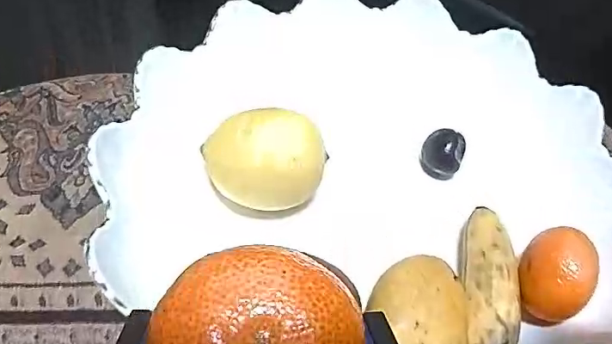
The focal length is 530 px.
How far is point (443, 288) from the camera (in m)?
0.223
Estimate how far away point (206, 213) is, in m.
0.277
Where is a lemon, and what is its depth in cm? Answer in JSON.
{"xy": [262, 159], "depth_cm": 25.6}
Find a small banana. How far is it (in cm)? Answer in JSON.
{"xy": [489, 293], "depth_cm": 23.2}
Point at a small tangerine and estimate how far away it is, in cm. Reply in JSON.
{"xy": [559, 275], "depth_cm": 21.9}
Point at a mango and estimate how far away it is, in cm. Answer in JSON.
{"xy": [421, 315], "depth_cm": 21.5}
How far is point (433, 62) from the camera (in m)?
0.317
